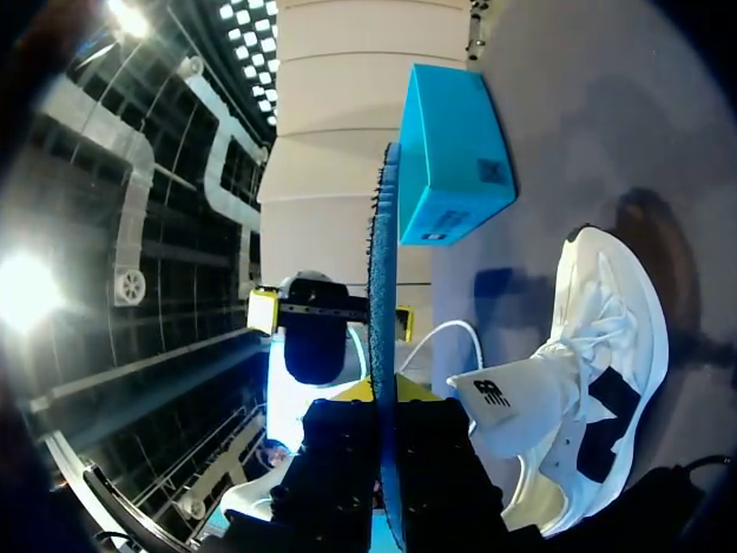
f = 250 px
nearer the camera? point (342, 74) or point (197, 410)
Point (342, 74), I think.
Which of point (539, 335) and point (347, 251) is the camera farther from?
point (347, 251)
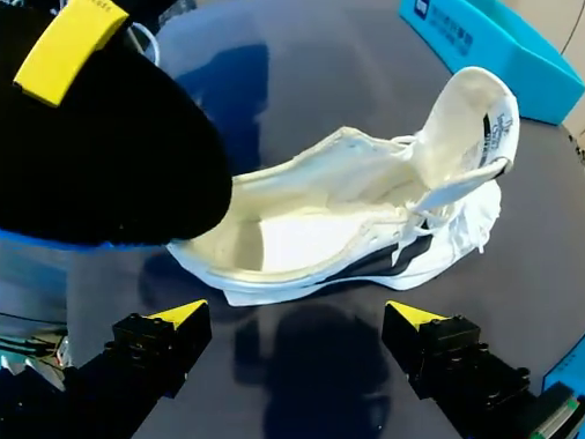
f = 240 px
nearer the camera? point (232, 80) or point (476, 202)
Point (476, 202), I think.
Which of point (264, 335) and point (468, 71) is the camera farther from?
point (264, 335)
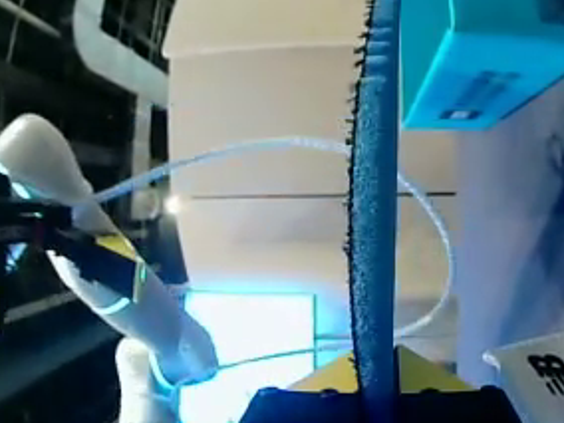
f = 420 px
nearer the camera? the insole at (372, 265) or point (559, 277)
The insole at (372, 265), I think.
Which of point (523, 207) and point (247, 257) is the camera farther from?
point (247, 257)
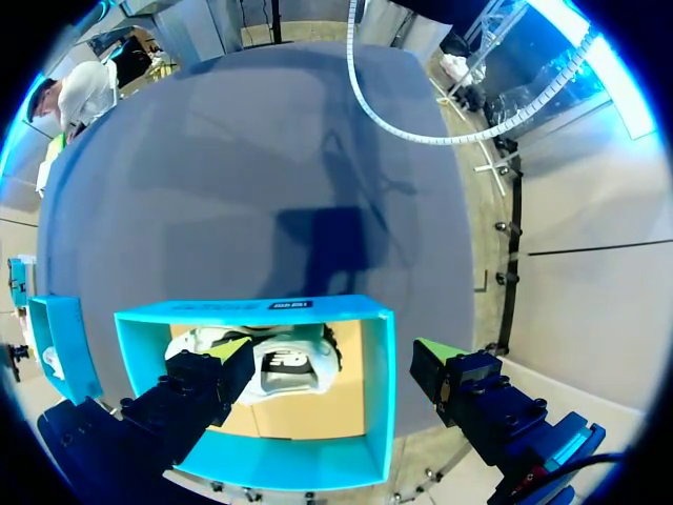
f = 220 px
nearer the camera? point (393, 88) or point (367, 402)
Point (367, 402), I think.
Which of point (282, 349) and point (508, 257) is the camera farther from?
point (508, 257)
